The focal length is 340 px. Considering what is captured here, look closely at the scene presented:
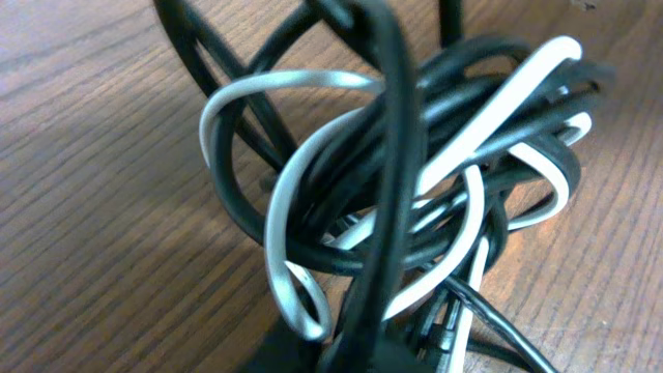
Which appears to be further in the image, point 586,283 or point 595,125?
point 595,125

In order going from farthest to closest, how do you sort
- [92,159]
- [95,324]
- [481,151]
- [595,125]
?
[595,125]
[92,159]
[95,324]
[481,151]

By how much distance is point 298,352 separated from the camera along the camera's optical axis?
0.215 ft

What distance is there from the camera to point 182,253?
122 mm

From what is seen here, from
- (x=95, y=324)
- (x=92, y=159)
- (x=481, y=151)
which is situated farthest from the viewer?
(x=92, y=159)

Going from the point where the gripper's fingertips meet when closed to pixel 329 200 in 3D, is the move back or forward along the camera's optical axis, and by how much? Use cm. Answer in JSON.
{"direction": "back", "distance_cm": 3.0}

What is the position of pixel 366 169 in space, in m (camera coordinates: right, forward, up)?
(0.006, 0.062, 0.003)

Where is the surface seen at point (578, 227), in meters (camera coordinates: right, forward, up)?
(0.100, 0.136, -0.017)

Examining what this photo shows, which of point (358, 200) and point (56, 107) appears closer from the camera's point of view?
point (358, 200)

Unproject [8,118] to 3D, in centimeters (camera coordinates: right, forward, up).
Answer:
(-13.5, 13.9, 2.8)

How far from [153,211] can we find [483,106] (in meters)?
0.119

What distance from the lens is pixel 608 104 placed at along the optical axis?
0.163 meters

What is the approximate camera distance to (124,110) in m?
0.144

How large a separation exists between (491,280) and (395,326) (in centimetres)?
4.2

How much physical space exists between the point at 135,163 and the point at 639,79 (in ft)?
0.802

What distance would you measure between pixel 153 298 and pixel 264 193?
0.175 ft

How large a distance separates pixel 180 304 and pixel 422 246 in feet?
0.285

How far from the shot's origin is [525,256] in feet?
0.425

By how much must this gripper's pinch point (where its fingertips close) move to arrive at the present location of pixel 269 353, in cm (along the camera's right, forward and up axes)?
(-1.1, -3.4, 0.3)

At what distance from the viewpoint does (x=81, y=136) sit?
0.138 metres

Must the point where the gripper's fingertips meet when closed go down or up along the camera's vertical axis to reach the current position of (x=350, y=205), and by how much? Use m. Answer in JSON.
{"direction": "up", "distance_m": 0.030}

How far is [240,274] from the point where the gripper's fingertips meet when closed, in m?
0.041

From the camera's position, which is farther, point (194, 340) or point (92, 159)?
point (92, 159)

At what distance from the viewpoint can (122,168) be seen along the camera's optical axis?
0.133 metres

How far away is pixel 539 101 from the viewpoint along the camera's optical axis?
0.218 ft

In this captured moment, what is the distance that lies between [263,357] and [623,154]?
17.7 centimetres

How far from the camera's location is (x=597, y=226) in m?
0.137
